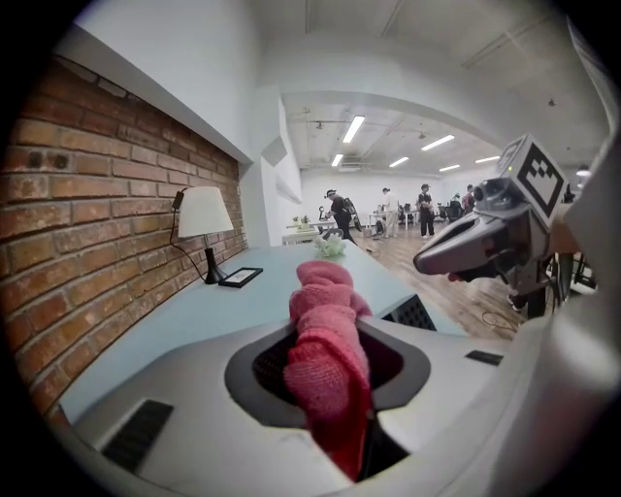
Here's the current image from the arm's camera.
Prompt: Not the pixel distance, the real one: how far is the spot at pixel (340, 182) from the spot at pixel (234, 311)?
Response: 5.26 m.

Prompt: Please determine how far apart the spot at pixel (342, 185) and the spot at pixel (230, 232) are.
Response: 4.75 m.

Prompt: In terms of depth, which comes first from the camera: the spot at pixel (342, 111) or the spot at pixel (230, 232)?
Response: The spot at pixel (230, 232).

Prompt: I'd like to know how much farther the spot at pixel (342, 185) is than the spot at pixel (234, 311) from where the camera is.
Response: 4.59 m.

